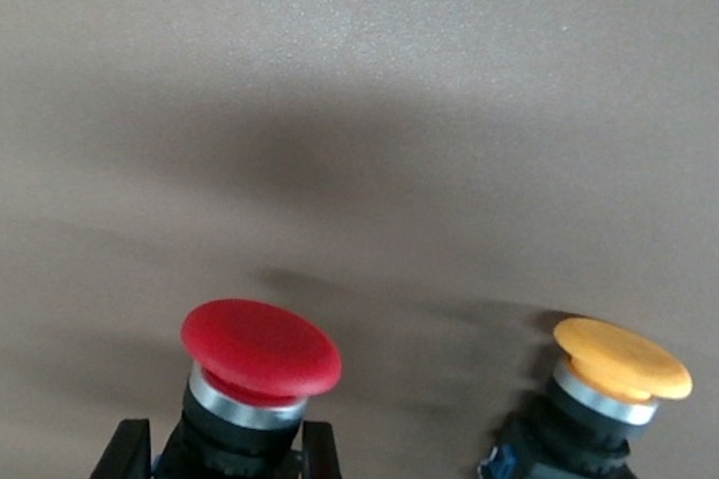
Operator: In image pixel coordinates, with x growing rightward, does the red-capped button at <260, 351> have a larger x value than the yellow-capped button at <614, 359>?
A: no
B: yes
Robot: A: no
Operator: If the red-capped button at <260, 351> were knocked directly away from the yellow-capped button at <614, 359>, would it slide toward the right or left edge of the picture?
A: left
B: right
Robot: A: left
